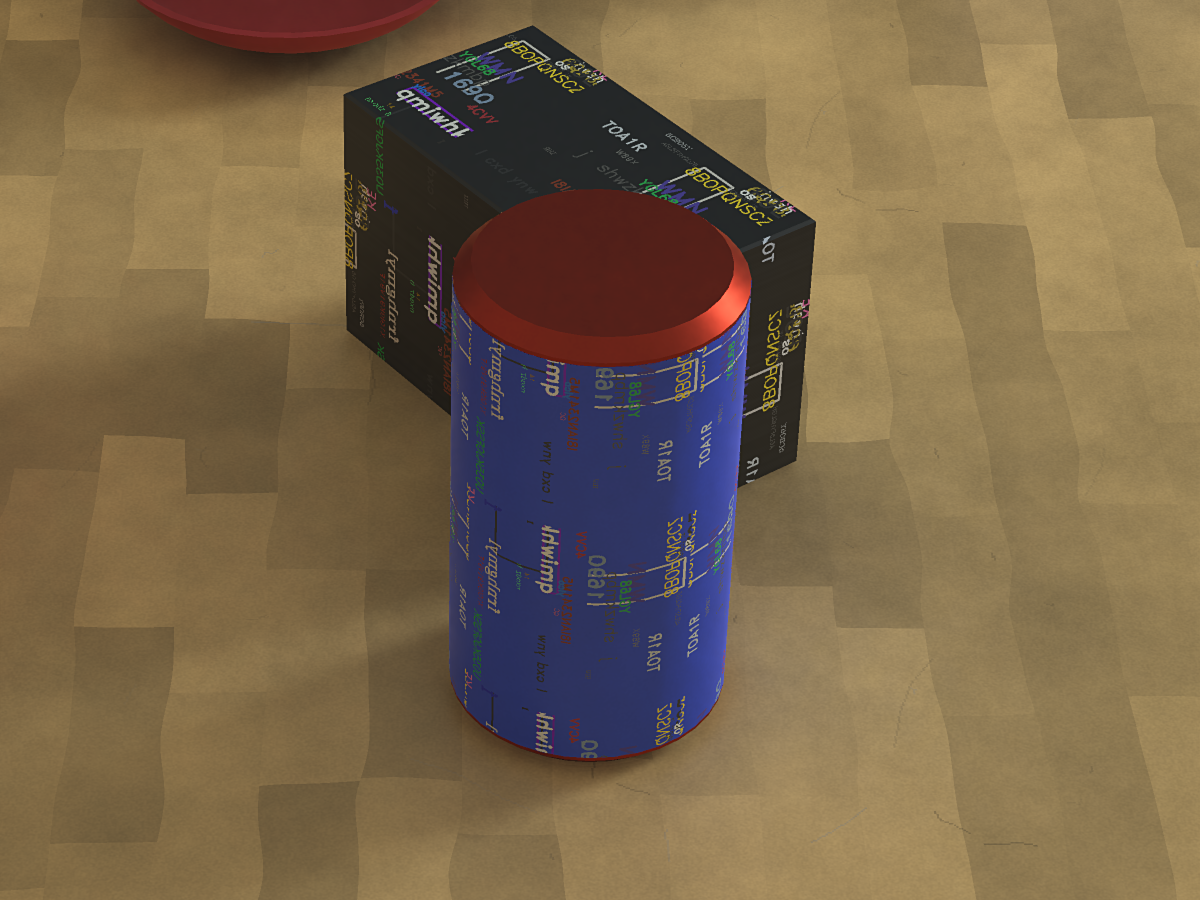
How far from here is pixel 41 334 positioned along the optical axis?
95.7 cm

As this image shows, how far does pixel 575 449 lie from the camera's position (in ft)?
2.515

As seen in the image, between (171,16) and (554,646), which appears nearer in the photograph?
(554,646)

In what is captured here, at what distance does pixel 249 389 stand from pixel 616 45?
0.209 m

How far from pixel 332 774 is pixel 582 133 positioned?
186mm

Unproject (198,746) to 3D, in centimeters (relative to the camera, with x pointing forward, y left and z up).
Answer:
(82.7, 9.4, -6.9)

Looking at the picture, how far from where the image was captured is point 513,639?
80.6 cm

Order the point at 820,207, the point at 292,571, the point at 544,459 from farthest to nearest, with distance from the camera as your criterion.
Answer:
the point at 820,207 → the point at 292,571 → the point at 544,459

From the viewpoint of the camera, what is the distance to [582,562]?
30.93 inches

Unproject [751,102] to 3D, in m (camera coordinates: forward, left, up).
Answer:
(1.065, -0.046, 0.105)

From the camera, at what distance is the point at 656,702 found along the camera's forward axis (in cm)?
81.6

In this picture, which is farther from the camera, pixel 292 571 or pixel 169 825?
pixel 292 571

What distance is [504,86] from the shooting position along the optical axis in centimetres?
92.1

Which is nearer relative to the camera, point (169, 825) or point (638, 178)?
point (169, 825)

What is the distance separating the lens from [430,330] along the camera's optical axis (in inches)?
36.39

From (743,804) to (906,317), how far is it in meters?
0.205

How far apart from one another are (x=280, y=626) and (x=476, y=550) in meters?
0.082

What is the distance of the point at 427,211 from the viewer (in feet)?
2.964

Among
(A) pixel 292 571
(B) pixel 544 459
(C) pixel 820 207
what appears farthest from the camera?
(C) pixel 820 207

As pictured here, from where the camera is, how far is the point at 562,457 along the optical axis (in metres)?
0.769

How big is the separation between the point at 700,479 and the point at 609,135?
0.150 m

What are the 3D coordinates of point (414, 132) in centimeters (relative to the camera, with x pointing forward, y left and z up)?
(90.2, 4.7, 8.1)

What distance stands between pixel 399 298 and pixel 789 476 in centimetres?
11.3
